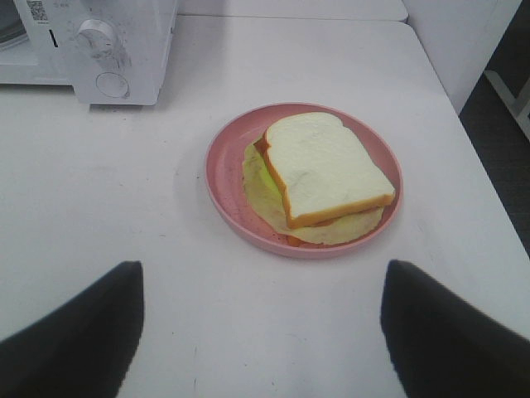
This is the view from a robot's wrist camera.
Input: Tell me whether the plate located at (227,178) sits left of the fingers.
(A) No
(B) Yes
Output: (B) Yes
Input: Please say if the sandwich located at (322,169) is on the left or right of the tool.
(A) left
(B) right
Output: (B) right
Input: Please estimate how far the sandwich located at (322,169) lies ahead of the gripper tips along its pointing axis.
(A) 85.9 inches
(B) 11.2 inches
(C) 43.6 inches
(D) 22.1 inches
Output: (B) 11.2 inches
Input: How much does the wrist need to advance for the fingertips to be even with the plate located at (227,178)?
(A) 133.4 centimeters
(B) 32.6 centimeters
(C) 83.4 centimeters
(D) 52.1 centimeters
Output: (B) 32.6 centimeters
